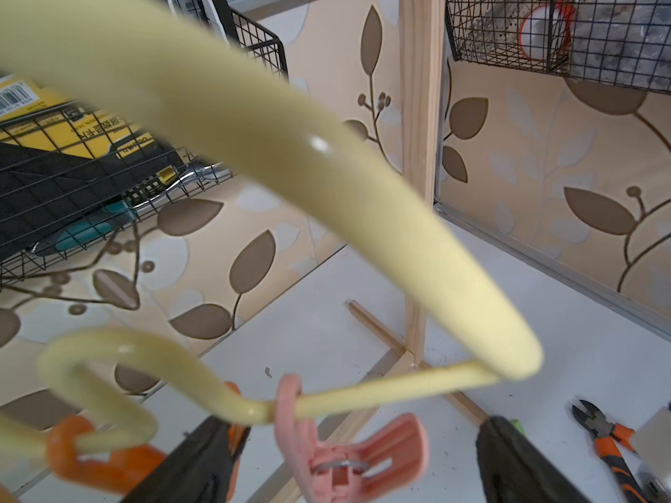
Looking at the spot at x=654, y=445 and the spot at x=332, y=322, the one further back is the spot at x=332, y=322.
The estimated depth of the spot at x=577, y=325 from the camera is 434 mm.
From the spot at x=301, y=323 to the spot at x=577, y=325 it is 428 mm.
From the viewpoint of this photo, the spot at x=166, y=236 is 435 mm away.
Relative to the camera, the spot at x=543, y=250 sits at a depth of 585 mm.
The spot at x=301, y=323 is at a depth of 538 mm.
